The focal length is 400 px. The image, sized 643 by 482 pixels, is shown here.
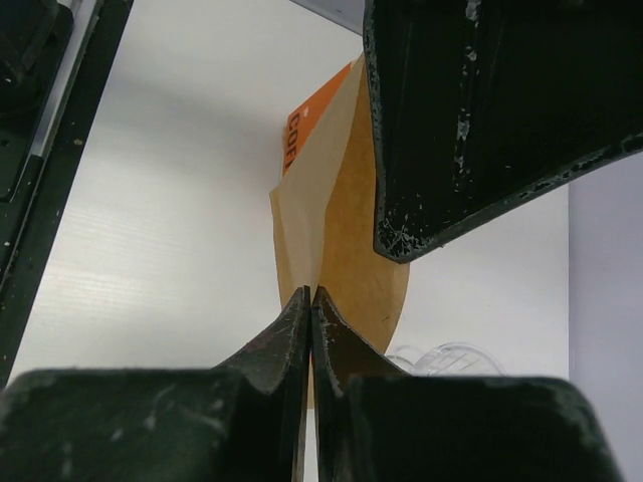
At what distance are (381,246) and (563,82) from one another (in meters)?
0.064

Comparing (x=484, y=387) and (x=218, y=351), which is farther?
(x=218, y=351)

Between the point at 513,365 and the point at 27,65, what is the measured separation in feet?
2.127

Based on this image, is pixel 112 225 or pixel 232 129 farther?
pixel 232 129

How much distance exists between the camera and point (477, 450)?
3.0 cm

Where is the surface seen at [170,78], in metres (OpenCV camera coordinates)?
(-0.161, -0.176, 0.415)

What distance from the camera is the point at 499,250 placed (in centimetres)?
58.1

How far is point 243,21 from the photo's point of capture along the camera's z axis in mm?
464

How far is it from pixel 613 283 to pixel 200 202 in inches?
23.57

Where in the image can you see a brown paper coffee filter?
(352, 231)

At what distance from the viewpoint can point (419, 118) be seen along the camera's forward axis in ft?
0.330

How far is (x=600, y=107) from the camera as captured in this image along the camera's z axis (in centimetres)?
7.6

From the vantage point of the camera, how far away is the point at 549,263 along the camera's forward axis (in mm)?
623

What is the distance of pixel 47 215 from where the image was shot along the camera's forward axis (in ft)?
1.144

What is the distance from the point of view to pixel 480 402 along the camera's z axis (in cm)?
3.2

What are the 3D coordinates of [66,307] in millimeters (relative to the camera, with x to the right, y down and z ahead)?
(-223, 56, 342)

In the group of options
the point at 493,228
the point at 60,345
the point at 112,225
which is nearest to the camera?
the point at 60,345

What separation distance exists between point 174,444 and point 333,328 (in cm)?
7.4
